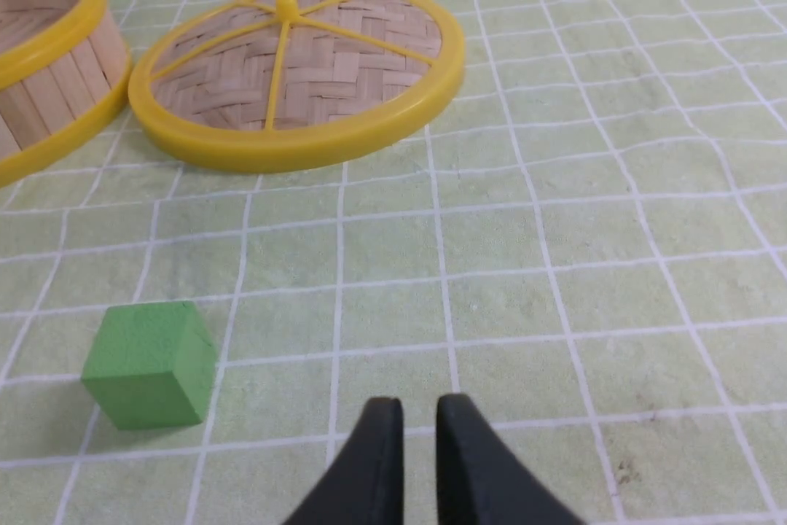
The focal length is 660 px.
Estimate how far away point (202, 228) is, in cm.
34.1
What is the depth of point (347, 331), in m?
0.28
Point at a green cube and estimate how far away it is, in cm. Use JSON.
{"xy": [150, 367], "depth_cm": 23.6}
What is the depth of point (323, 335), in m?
0.28
